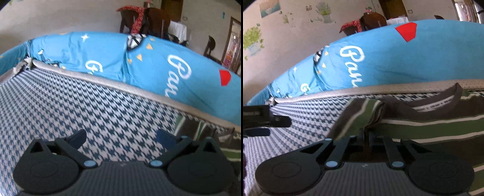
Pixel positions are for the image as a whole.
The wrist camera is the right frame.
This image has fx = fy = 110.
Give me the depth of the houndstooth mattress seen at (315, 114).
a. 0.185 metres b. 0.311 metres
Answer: b
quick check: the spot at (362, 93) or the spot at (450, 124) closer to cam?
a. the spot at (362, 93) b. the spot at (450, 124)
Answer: b
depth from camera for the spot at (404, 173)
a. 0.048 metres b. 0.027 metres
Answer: a
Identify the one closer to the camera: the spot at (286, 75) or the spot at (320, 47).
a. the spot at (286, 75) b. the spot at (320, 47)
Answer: a
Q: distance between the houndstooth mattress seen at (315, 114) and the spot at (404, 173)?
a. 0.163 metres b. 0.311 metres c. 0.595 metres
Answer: b
